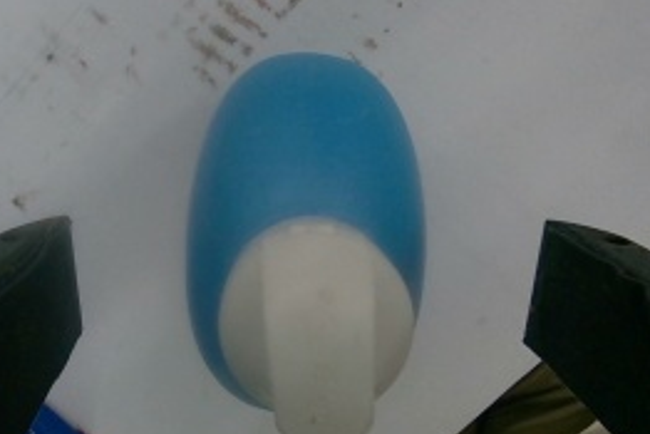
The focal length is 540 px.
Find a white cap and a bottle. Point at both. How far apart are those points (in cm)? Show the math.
White cap: pixel (316, 318), depth: about 8.3 cm
Bottle: pixel (303, 241), depth: about 9.3 cm
Offset across the image: about 1.1 cm
Depth offset = 9.3 - 8.3 = 1.0 cm
Straight-line distance = sqrt(offset across the image^2 + depth offset^2) = sqrt(1.1^2 + 1.0^2) = 1.5 cm
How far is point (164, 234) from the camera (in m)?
0.28
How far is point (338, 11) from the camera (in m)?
0.26
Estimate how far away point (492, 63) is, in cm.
26.3
